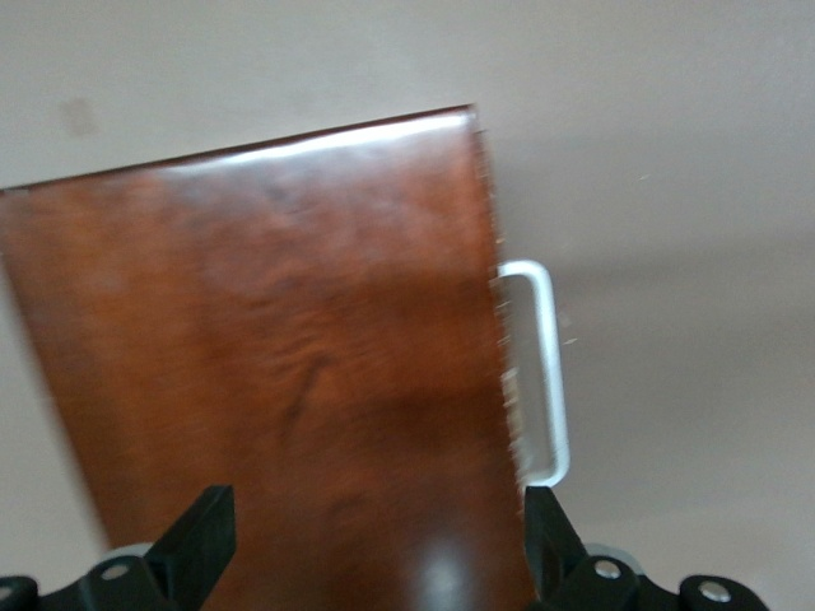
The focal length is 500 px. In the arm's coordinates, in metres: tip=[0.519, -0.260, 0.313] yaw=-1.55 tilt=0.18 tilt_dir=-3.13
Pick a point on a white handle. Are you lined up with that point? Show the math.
White handle: pixel (530, 270)
Spot straight below the gripper: (392, 371)
Error right in the picture ≈ 0.124 m
Error up in the picture ≈ 0.013 m
Picture right, in the arm's axes = (cos(yaw), sin(yaw)) = (cos(-1.55), sin(-1.55)) = (0.021, -1.000)
Picture up, in the arm's axes = (-sin(yaw), cos(yaw)) = (1.000, 0.021)
Move = error right * picture right + error up * picture up = 0.124 * (0.021, -1.000) + 0.013 * (1.000, 0.021) = (0.016, -0.124) m
Target = tip + move = (0.519, -0.260) + (0.016, -0.124) = (0.535, -0.384) m
Distance to move = sqrt(0.016^2 + (-0.124)^2) = 0.125 m
Lined up (within 0.02 m)? 0.125 >= 0.02, so no
